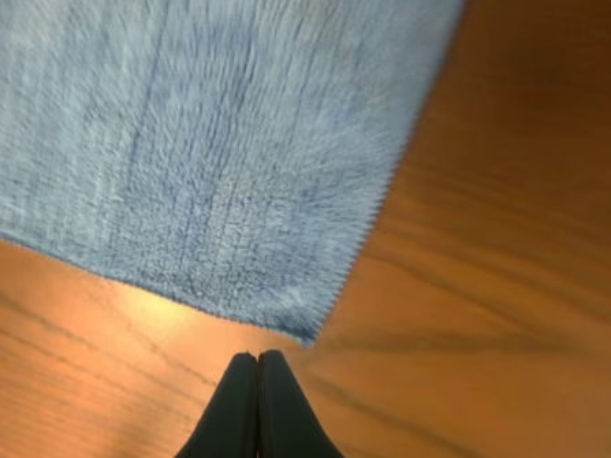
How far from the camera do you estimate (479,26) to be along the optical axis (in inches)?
6.23

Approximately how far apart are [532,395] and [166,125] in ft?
0.608

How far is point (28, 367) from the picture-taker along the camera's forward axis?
0.690 feet

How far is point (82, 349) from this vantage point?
20.5cm

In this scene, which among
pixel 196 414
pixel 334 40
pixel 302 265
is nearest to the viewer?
pixel 334 40

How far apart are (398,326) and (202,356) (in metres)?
0.088

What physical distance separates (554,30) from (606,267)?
8.7 cm

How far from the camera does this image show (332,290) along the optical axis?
18.7cm

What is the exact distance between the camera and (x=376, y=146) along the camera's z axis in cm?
17.1

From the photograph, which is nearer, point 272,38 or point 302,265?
point 272,38

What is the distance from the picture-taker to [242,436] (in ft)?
0.201

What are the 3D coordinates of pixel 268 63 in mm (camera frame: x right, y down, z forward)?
(-14, -62, 165)

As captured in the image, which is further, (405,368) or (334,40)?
(405,368)

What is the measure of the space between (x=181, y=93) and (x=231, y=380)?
0.418 ft

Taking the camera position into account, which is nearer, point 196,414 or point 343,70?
point 343,70

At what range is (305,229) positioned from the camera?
0.594 ft

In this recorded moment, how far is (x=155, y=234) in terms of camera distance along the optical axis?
0.186m

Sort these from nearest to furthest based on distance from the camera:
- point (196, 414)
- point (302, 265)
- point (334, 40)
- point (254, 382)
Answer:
1. point (254, 382)
2. point (334, 40)
3. point (302, 265)
4. point (196, 414)

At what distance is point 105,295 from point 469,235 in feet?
0.518

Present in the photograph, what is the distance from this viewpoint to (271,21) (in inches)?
6.34

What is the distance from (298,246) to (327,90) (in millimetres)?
62

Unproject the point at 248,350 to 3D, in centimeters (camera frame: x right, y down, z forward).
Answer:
(-2.6, 5.5, 19.8)

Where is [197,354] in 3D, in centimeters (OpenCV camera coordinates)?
(-5.0, 5.8, 20.1)
